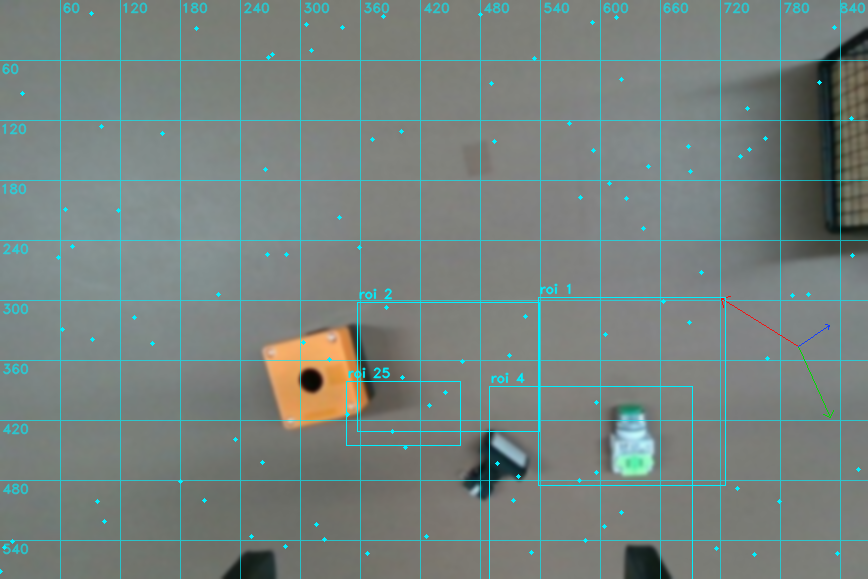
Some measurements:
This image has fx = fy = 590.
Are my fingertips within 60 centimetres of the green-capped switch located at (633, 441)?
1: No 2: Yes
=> 2: Yes
